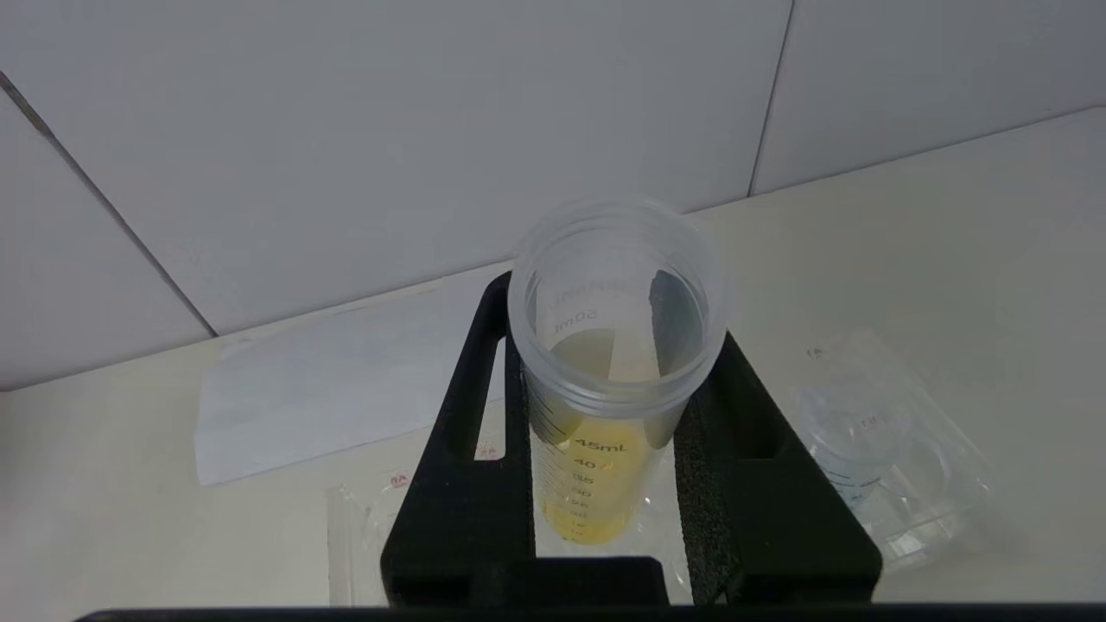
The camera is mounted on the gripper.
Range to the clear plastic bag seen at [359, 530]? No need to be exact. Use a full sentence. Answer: The depth of the clear plastic bag seen at [359, 530] is 281 mm.
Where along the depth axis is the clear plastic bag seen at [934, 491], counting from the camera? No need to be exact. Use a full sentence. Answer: The clear plastic bag seen at [934, 491] sits 271 mm from the camera.
